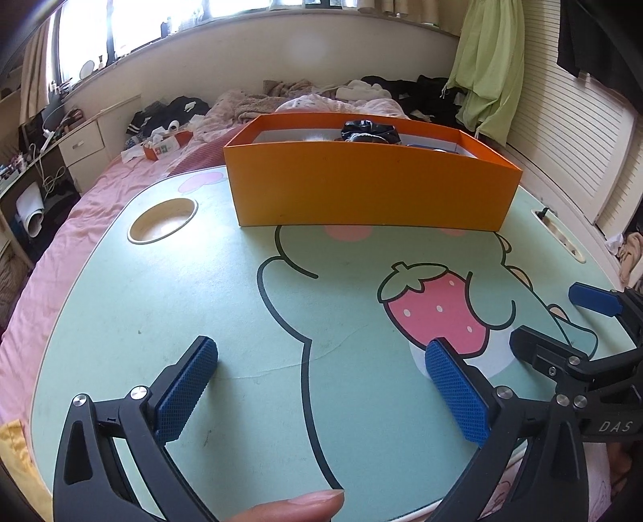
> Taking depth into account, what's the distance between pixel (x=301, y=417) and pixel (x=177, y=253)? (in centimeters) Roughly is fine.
14
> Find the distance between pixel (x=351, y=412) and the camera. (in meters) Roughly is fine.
0.09
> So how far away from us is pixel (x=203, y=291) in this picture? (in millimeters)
139
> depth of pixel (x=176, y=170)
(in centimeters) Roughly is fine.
30
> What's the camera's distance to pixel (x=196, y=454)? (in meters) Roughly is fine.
0.07
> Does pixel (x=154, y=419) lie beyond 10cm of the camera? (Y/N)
N
